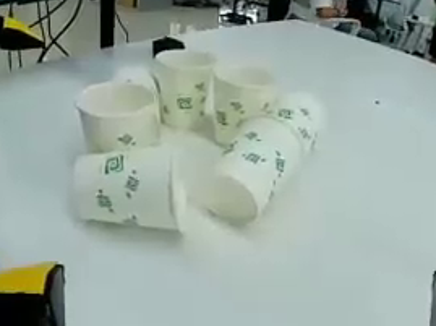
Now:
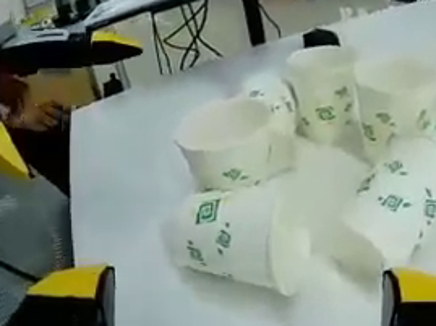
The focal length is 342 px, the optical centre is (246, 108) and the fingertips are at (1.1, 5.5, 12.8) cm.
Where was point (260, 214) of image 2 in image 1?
[160, 166]
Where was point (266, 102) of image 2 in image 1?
[146, 87]
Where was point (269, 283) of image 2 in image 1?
[171, 221]
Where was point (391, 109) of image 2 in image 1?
[242, 99]
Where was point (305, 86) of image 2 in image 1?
[169, 80]
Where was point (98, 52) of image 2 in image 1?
[2, 37]
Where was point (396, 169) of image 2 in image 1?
[252, 137]
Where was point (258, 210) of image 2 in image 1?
[158, 162]
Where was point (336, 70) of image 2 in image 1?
[198, 68]
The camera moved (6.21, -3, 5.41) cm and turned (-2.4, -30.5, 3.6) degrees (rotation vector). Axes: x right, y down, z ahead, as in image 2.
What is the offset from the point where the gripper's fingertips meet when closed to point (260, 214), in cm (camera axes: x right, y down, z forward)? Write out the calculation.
In image 1: (160, 166)
Lens distortion: small
With the camera's turn undone = (160, 166) rotated by (2.4, 30.5, -3.6) degrees = (350, 151)
Disparity in x = 350 - 260 = 90 px
Pixels from centre = 350 - 246 = 104 px
Depth = (focal length * move right - pixels from centre * move ahead) / disparity = (342 * 6.21 - 104 * 5.41) / 90 = (2123.82 - 562.64) / 90 = 1561.18 / 90 = 17.3 cm
Right of the camera ≈ 0.7 cm
Down from the camera ≈ 5.6 cm
Offset = (right, down, depth) - fingertips = (0.7, 5.6, 17.3) - (1.1, 5.5, 12.8) = (-0.4, 0.1, 4.5) cm
Would closing now pinch that exact spot? no
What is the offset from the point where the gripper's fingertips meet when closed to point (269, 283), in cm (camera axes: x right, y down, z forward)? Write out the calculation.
In image 1: (171, 221)
Lens distortion: too large to triangulate
Depth ≈ 17.7 cm
Right of the camera ≈ 1.3 cm
Down from the camera ≈ 10.0 cm
Offset = (right, down, depth) - fingertips = (1.3, 10.0, 17.7) - (1.1, 5.5, 12.8) = (0.2, 4.5, 4.9) cm
Would closing now pinch that exact spot? no
